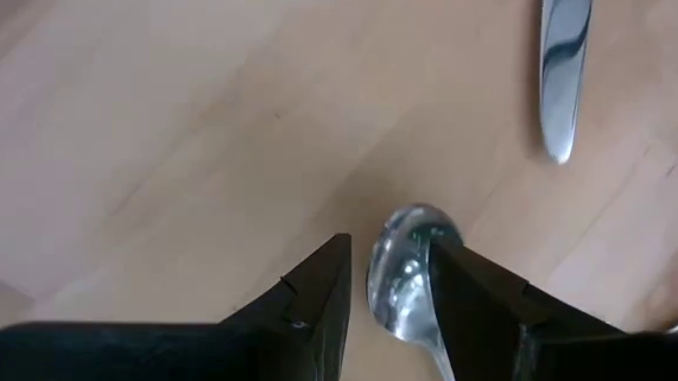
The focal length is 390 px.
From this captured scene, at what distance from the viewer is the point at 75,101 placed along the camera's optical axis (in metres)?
0.105

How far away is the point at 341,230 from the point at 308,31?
64mm

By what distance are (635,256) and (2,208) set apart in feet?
0.748

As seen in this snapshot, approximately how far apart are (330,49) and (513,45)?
0.214 feet

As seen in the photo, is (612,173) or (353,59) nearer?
(353,59)

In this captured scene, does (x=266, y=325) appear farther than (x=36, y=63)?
No

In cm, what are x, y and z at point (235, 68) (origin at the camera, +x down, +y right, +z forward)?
(-3.6, -3.0, 11.3)

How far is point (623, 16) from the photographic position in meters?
0.141

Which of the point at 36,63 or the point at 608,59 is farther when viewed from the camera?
the point at 608,59

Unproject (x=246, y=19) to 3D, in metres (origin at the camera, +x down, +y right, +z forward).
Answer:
(-0.050, -0.027, 0.111)

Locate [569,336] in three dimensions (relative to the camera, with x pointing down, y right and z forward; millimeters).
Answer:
(21, 33, 54)

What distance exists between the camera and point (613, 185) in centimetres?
15.3

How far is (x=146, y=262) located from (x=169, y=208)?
18 millimetres

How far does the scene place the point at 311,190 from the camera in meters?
0.125

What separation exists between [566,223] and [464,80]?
0.072m

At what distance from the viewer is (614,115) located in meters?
0.147

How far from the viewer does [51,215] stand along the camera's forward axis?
0.108 m

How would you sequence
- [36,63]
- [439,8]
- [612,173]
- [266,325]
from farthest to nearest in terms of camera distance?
[612,173] > [439,8] > [36,63] > [266,325]

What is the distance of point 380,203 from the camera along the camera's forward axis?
0.131 metres

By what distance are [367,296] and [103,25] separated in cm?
11.5

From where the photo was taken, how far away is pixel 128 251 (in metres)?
0.115

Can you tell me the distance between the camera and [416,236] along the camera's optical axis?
12.3 cm

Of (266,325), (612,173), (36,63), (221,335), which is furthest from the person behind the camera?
(612,173)
